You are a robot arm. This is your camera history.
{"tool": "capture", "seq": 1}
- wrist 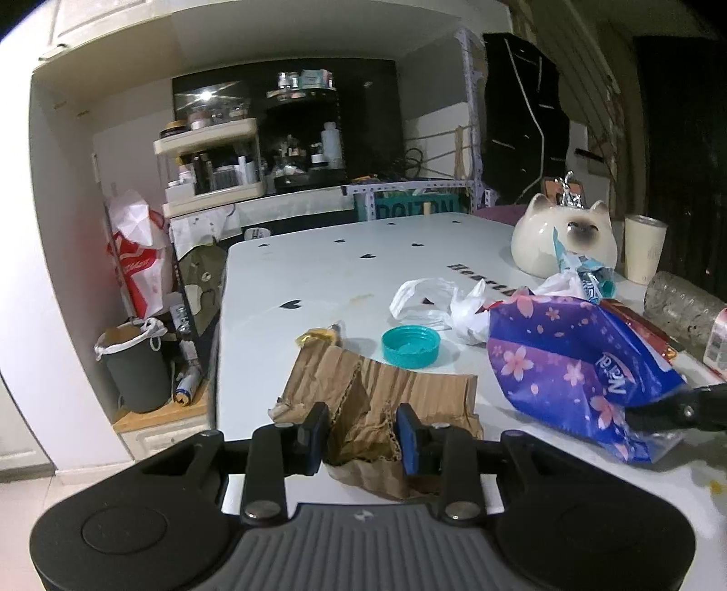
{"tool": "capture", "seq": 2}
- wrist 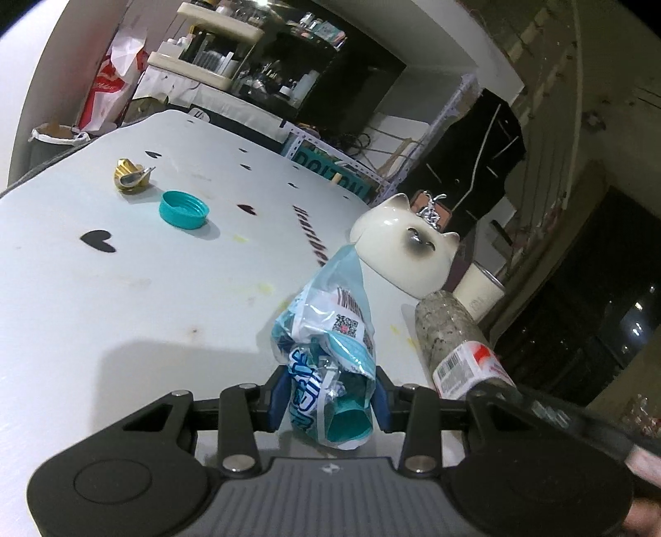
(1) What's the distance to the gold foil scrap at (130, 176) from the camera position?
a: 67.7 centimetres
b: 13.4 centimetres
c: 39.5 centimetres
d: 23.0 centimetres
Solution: d
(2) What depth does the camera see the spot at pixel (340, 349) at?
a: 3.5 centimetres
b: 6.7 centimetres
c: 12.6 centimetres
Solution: c
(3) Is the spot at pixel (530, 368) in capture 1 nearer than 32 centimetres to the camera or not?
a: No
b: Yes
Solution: b
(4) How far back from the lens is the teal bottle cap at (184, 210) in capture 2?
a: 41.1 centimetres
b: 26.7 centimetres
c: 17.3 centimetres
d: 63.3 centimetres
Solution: b
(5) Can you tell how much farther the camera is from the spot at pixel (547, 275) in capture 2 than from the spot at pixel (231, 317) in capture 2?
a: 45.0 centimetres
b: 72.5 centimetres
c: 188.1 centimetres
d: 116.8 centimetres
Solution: c
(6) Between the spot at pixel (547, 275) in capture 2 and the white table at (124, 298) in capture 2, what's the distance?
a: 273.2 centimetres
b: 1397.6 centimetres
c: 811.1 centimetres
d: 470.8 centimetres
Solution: a
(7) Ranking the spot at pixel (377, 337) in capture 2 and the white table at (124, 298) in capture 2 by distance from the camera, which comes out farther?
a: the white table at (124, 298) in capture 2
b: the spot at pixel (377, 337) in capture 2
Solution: b
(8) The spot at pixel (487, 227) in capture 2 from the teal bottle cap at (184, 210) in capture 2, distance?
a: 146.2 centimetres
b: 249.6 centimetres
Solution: a
